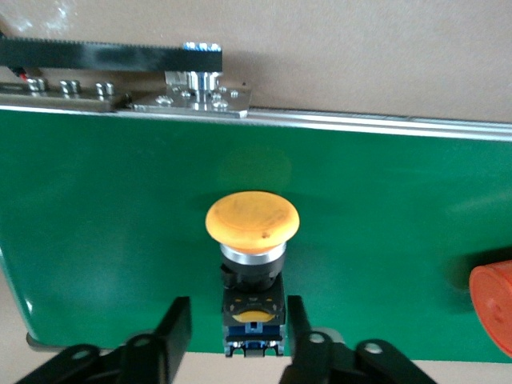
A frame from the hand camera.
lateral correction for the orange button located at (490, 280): right: 12.6cm
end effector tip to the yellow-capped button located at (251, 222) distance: 6.0cm
